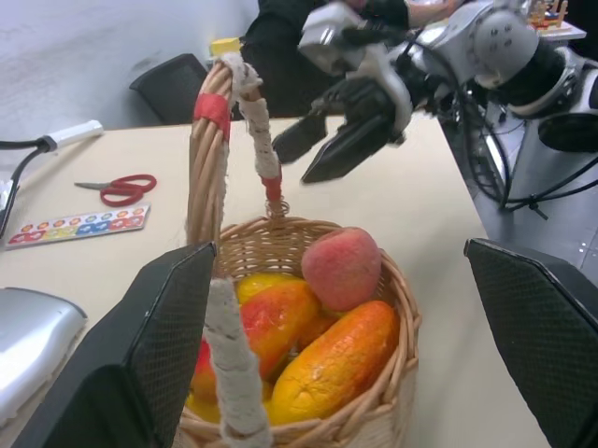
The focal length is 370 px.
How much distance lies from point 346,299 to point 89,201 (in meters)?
0.533

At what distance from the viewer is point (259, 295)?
28.4 centimetres

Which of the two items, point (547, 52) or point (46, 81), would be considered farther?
point (46, 81)

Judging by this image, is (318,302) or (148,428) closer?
(148,428)

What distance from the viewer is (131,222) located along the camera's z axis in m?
0.556

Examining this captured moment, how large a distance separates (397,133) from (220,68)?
0.177 metres

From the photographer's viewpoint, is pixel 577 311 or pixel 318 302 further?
pixel 318 302

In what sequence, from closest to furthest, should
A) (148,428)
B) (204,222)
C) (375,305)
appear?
(148,428) < (204,222) < (375,305)

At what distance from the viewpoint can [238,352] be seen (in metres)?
0.128

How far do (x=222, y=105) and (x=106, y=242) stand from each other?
0.465 metres

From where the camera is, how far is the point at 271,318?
0.259m

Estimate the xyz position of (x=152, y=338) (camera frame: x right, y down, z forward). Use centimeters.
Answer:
(-2.4, 1.9, 6.2)

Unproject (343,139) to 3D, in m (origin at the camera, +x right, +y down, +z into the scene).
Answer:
(0.034, -0.063, 0.273)

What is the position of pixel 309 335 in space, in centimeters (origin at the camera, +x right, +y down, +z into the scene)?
(0.9, 8.1, 26.8)

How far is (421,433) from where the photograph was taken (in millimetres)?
273

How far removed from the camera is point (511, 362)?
0.261ft

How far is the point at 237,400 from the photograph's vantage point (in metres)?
0.134

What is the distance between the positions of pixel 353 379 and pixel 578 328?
0.568 ft

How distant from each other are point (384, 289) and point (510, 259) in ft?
0.653

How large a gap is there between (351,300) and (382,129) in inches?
5.09

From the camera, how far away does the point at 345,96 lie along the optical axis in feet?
0.920

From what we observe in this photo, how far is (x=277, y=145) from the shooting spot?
0.331m

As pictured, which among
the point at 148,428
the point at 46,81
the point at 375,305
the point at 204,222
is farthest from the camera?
the point at 46,81
